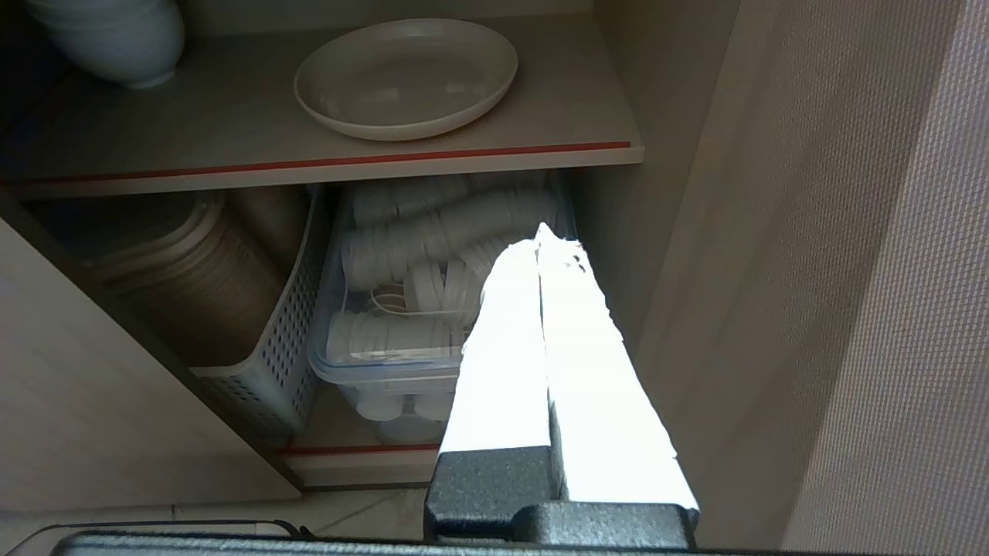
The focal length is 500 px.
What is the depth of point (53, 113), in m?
0.47
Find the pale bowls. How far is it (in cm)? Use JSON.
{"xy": [108, 38], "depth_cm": 43.5}
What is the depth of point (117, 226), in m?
0.49
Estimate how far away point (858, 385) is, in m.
0.18
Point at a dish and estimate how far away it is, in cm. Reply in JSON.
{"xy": [406, 76], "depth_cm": 49.0}
